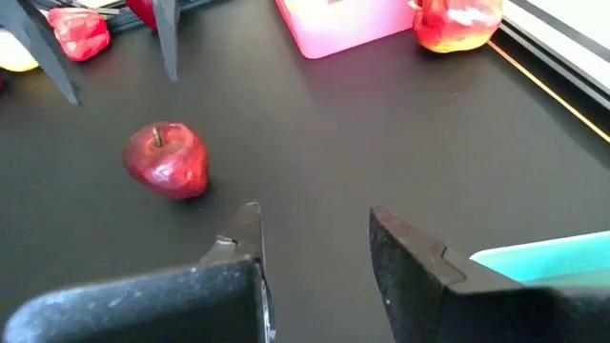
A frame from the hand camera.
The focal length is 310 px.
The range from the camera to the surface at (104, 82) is eighteen inches.
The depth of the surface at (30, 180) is fourteen inches.
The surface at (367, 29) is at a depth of fifteen inches.
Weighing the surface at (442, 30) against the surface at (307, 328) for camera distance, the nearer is the surface at (307, 328).
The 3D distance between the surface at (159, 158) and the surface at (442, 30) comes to twelve inches.
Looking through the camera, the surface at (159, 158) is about ten inches away.
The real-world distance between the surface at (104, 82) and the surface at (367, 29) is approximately fifteen inches.
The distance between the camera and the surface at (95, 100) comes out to seventeen inches.
